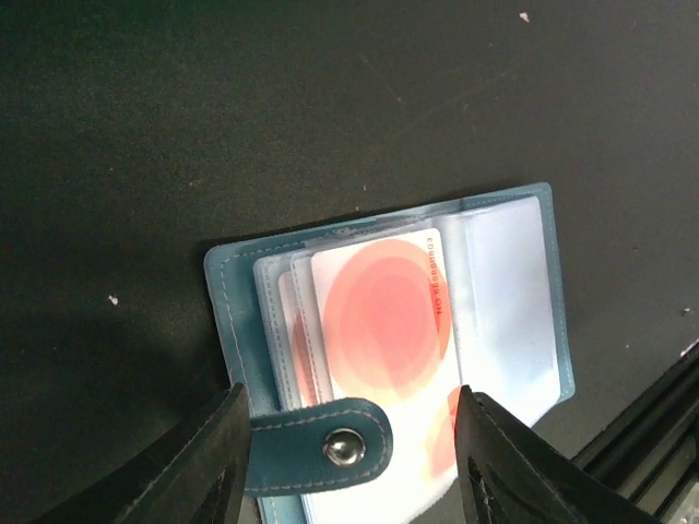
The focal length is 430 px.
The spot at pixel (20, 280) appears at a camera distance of 9 cm.
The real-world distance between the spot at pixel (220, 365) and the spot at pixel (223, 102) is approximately 7 cm.
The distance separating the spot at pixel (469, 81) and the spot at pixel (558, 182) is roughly 8 cm.
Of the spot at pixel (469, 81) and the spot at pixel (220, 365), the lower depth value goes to the spot at pixel (220, 365).
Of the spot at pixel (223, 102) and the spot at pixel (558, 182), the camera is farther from the spot at pixel (558, 182).
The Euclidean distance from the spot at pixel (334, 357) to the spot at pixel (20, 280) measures 8 cm.
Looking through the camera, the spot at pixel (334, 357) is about 13 cm away.
